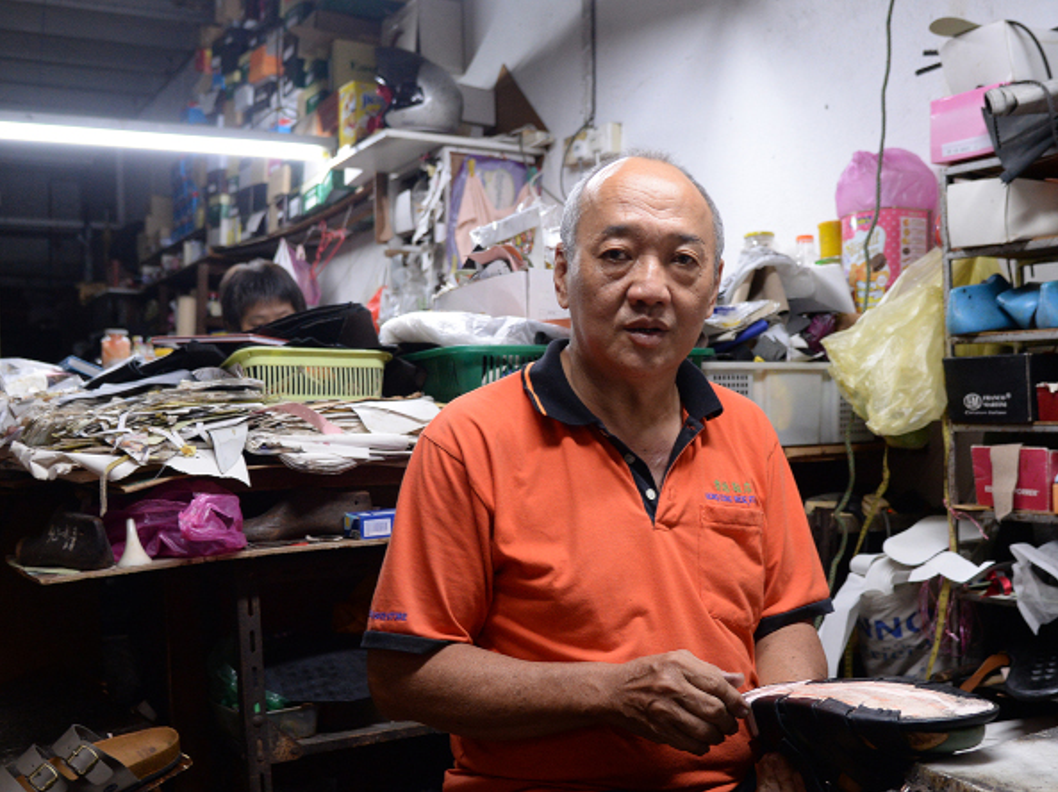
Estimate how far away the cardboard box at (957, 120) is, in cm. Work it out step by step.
Edges: (963, 91), (963, 159)
Actual span ≈ 17.9 cm
Span in pixels = 159 - 91 = 68 px
Focal length ≈ 1060 px
Distance = focal length × actual span / span in pixels = 1060 × 17.9 / 68 = 279.0 cm
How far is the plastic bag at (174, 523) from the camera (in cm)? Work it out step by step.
Edges: (105, 529), (241, 512)
Actual span ≈ 29.9 cm
Span in pixels = √((241 - 105)² + (529 - 512)²) = 137 px
Distance = focal length × actual span / span in pixels = 1060 × 29.9 / 137 = 231.3 cm
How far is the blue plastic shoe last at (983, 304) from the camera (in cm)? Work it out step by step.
Edges: (946, 321), (1012, 321)
Actual span ≈ 17.8 cm
Span in pixels = 1012 - 946 = 66 px
Distance = focal length × actual span / span in pixels = 1060 × 17.8 / 66 = 285.9 cm
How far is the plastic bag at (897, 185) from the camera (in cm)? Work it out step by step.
Edges: (836, 187), (937, 179)
Actual span ≈ 33.0 cm
Span in pixels = √((937 - 836)² + (187 - 179)²) = 101 px
Distance = focal length × actual span / span in pixels = 1060 × 33.0 / 101 = 346.3 cm
